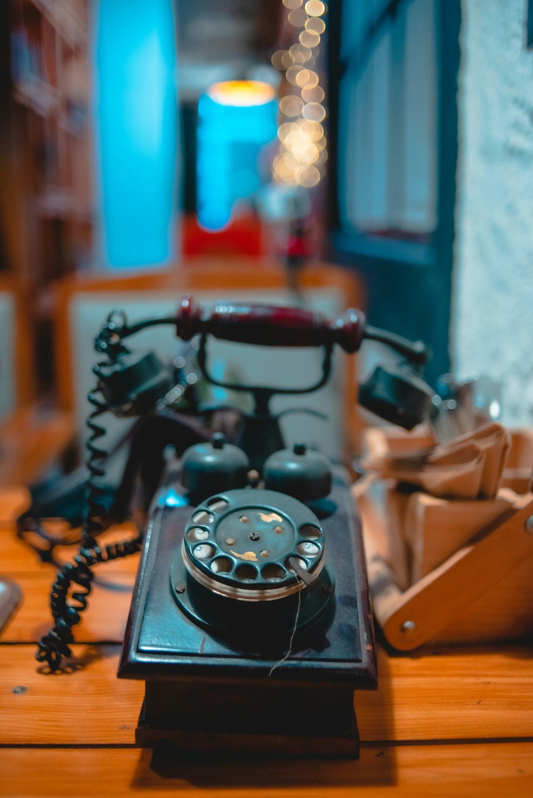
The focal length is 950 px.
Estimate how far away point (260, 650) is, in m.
0.58
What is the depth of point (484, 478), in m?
0.68
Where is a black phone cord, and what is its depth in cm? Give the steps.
Location: (85, 554)
Edges: (57, 669), (104, 403)
Size in the image = √((104 - 57)² + (669 - 403)²) = 270 px
Actual size ≈ 19.8 cm
Depth = focal length × actual size / size in the image = 950 × 19.8 / 270 = 69.7 cm
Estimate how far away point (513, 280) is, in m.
0.84
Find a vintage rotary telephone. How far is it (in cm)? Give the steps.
Location: (237, 546)
Edges: (231, 303), (237, 747)
Size in the image = √((237 - 231)² + (747 - 303)²) = 444 px
Actual size ≈ 29.1 cm
Depth = focal length × actual size / size in the image = 950 × 29.1 / 444 = 62.3 cm
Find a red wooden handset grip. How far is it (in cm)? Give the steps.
Location: (269, 325)
Edges: (176, 317), (362, 333)
Size in the image = √((362 - 176)² + (333 - 317)²) = 187 px
Actual size ≈ 14.4 cm
Depth = focal length × actual size / size in the image = 950 × 14.4 / 187 = 73.2 cm
